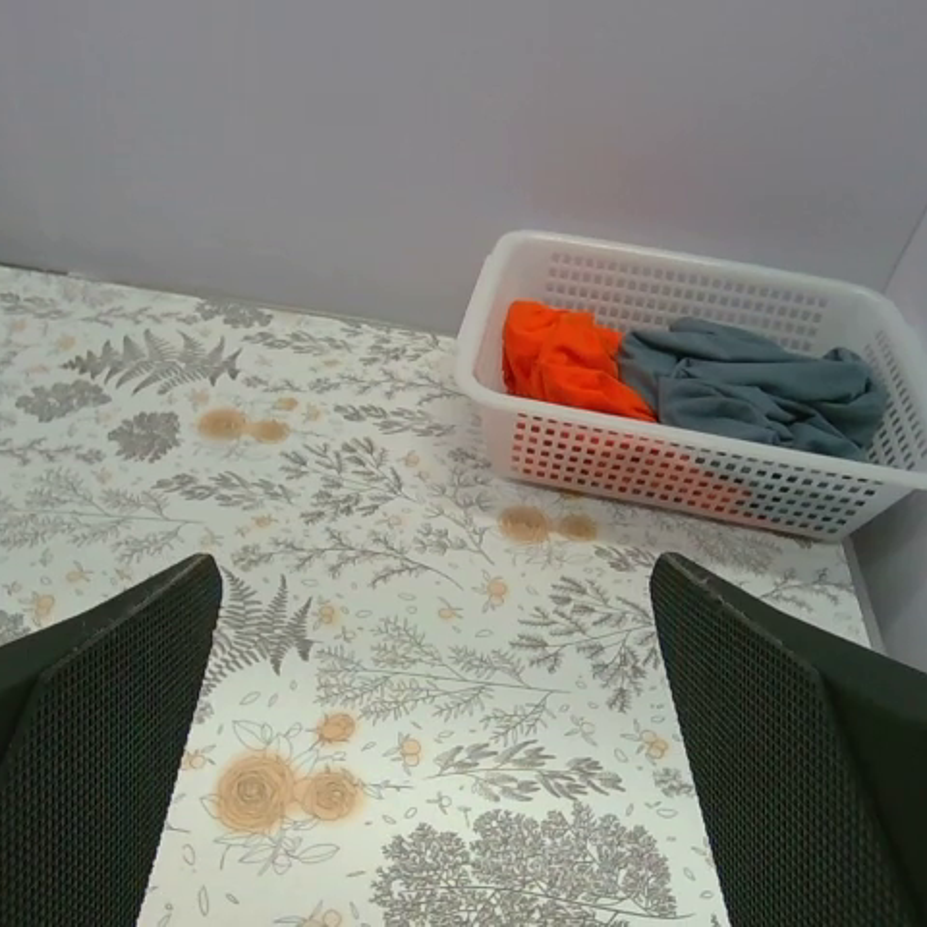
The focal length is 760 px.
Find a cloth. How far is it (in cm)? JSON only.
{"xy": [713, 377], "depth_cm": 58.3}
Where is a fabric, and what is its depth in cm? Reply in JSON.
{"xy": [559, 356], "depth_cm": 56.8}
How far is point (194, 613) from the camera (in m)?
0.134
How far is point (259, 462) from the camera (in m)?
0.598
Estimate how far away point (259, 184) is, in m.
0.707
